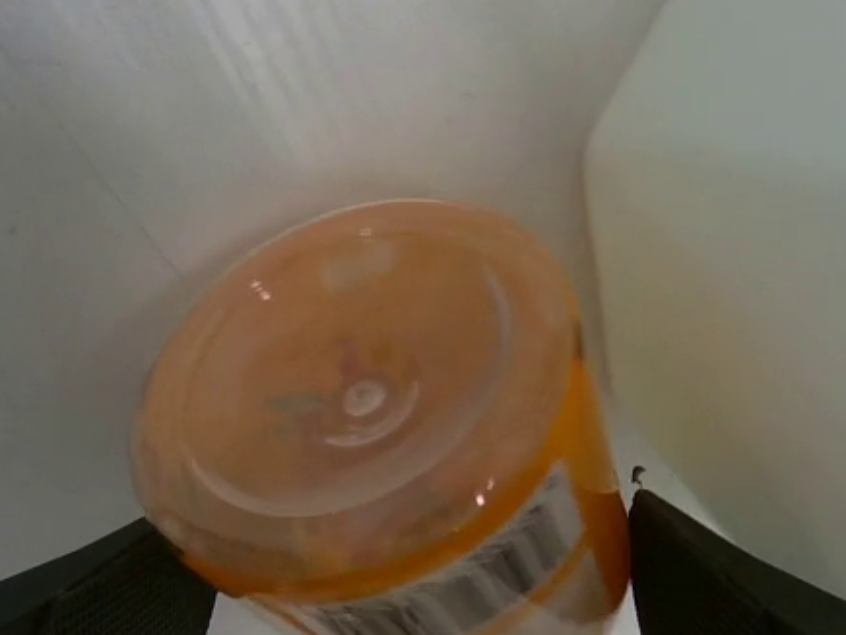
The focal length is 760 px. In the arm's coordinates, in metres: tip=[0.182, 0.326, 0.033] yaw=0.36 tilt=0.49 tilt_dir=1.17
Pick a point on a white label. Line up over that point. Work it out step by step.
White label: pixel (437, 610)
Spot straight below the gripper: (424, 507)
Gap right in the picture ≈ -0.013 m
Gap up in the picture ≈ 0.020 m (measured in the arm's xy plane; from this camera angle, the point appears below the landing spot)
Picture right, in the arm's axes = (cos(yaw), sin(yaw)) = (cos(0.36), sin(0.36)) = (0.936, 0.352)
Picture up, in the arm's axes = (-sin(yaw), cos(yaw)) = (-0.352, 0.936)
Move = gap right × picture right + gap up × picture up = -0.013 × (0.936, 0.352) + 0.020 × (-0.352, 0.936) = (-0.019, 0.014) m
Target = tip + move = (0.182, 0.326) + (-0.019, 0.014) = (0.163, 0.340) m
Distance to move = √((-0.019)² + 0.014²) = 0.024 m
Lined up before moving (within 0.02 m)? 0.024 ≥ 0.02, so no
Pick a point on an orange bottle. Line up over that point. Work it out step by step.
Orange bottle: pixel (371, 455)
Spot straight below the gripper: (424, 507)
Gap right in the picture ≈ -0.017 m
Gap up in the picture ≈ 0.036 m
Picture right, in the arm's axes = (cos(yaw), sin(yaw)) = (cos(0.36), sin(0.36)) = (0.936, 0.352)
Picture up, in the arm's axes = (-sin(yaw), cos(yaw)) = (-0.352, 0.936)
Move = gap right × picture right + gap up × picture up = -0.017 × (0.936, 0.352) + 0.036 × (-0.352, 0.936) = (-0.029, 0.028) m
Target = tip + move = (0.182, 0.326) + (-0.029, 0.028) = (0.153, 0.354) m
Distance to move = √((-0.029)² + 0.028²) = 0.040 m
Lined up before moving (within 0.02 m)? 0.040 ≥ 0.02, so no
